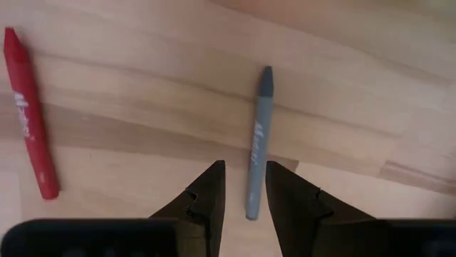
- planar gripper move to the red crayon at (19, 66): left 10.6 centimeters / up 4.6 centimeters
- the grey crayon at (265, 104) left/right from fingers: right 1.0 centimeters
- jaw tips to the red crayon at (19, 66) forward along the gripper's axis: 1.3 centimeters
